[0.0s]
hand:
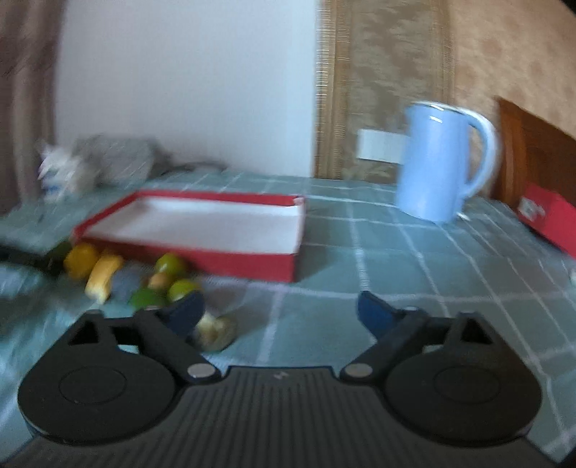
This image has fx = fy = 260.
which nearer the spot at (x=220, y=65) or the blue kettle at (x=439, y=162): The blue kettle at (x=439, y=162)
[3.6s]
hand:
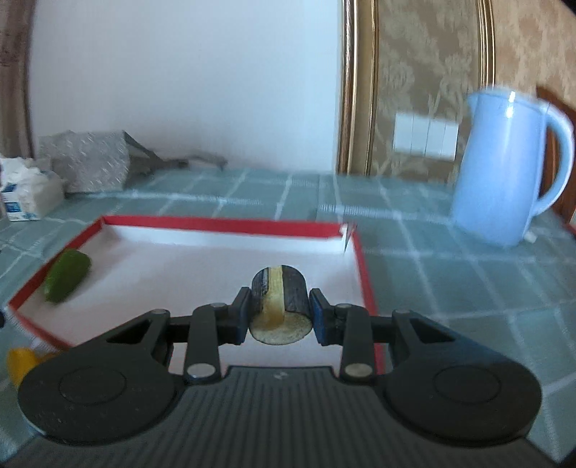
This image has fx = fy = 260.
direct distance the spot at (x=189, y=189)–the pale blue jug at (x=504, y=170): 20.8 inches
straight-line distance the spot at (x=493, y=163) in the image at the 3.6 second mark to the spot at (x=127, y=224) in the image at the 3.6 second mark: 20.6 inches
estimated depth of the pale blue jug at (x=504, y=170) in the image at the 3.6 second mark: 11.2 inches
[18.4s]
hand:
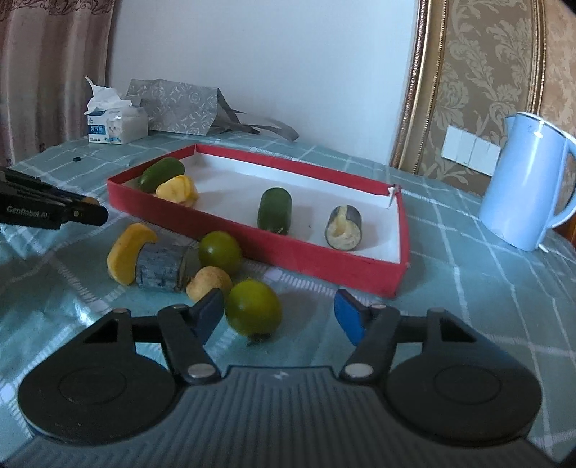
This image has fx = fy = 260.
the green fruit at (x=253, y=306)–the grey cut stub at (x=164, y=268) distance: 2.6 inches
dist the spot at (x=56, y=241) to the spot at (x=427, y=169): 30.7 inches
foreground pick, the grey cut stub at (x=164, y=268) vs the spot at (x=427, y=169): The grey cut stub at (x=164, y=268)
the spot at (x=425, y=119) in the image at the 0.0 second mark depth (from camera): 17.3 inches
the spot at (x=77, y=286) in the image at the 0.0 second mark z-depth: 9.7 inches
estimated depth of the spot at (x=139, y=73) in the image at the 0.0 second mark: 31.6 inches
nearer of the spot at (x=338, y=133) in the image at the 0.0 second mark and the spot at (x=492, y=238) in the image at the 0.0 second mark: The spot at (x=492, y=238) in the image at the 0.0 second mark
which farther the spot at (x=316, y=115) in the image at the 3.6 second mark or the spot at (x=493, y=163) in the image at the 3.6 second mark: The spot at (x=316, y=115) in the image at the 3.6 second mark
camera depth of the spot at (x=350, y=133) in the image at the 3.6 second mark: 22.4 inches
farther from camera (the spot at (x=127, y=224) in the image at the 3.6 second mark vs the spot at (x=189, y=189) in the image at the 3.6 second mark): The spot at (x=189, y=189) in the image at the 3.6 second mark
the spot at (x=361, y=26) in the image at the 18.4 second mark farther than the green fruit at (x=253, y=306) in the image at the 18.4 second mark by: 17.6 inches
